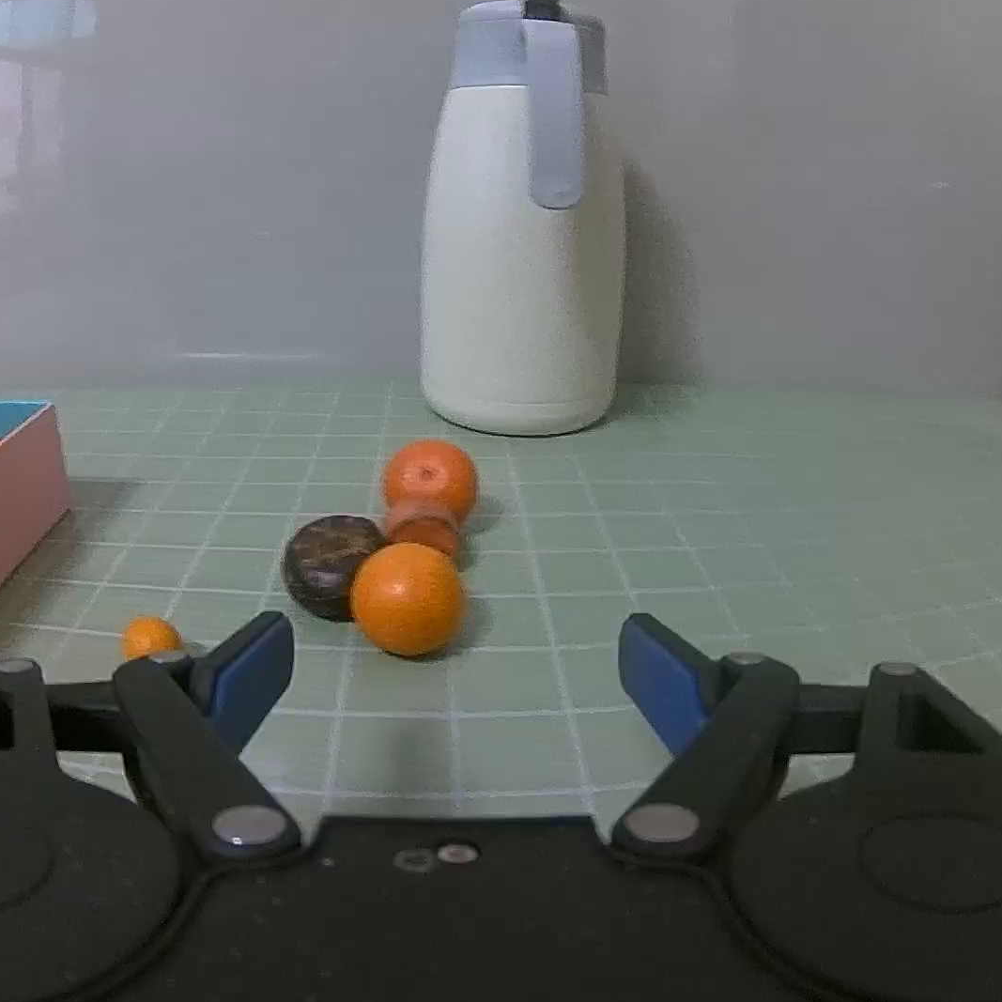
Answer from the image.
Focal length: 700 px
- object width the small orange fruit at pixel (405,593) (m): 0.037
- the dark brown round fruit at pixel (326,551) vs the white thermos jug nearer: dark brown round fruit
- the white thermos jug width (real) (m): 0.115
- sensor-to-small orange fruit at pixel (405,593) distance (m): 0.216
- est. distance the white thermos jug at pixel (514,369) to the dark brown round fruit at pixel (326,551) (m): 0.186
